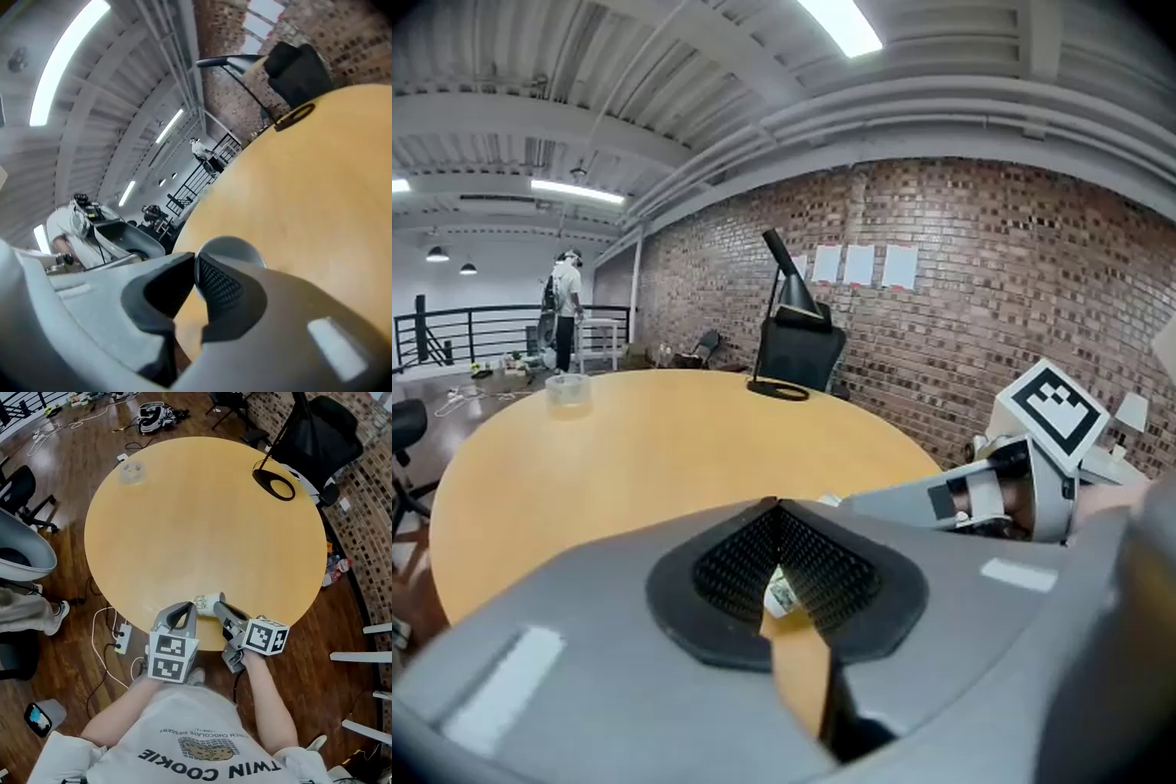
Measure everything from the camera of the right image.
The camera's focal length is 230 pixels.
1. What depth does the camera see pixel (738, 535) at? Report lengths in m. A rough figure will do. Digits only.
0.08
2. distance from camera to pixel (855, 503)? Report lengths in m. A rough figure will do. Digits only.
0.14
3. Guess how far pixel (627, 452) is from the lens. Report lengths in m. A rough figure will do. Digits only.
0.33
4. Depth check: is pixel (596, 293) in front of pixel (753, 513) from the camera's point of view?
no
